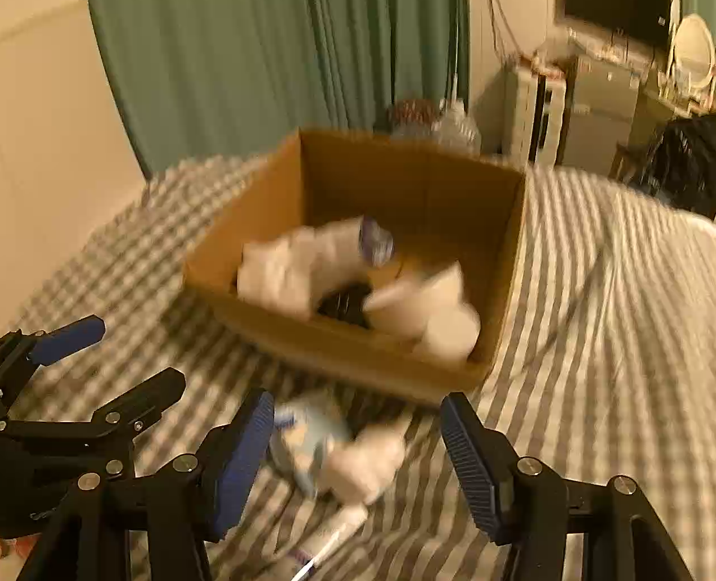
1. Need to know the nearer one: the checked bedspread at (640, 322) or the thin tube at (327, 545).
the thin tube
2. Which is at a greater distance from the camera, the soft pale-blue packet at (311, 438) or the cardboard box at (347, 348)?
the soft pale-blue packet
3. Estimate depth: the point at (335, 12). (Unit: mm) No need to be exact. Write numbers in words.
one thousand five hundred fifty-five millimetres
